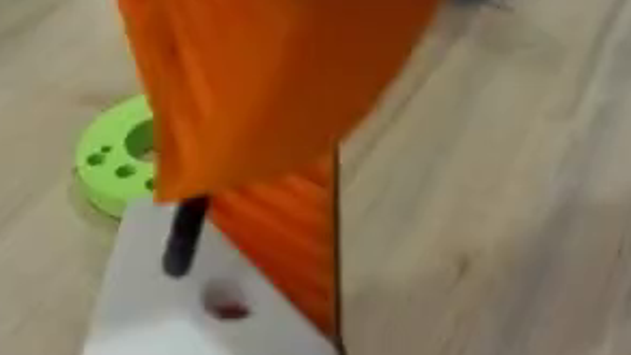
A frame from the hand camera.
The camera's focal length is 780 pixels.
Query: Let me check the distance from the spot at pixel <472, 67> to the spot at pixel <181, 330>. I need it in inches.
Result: approx. 16.0 inches
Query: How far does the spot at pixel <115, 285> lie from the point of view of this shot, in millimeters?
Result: approx. 127 millimeters
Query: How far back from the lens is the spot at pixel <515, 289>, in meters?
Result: approx. 0.367 meters
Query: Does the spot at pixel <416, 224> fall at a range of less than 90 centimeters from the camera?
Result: yep
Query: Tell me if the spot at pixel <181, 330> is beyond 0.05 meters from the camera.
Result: yep
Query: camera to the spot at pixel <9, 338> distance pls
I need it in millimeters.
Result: approx. 353 millimeters
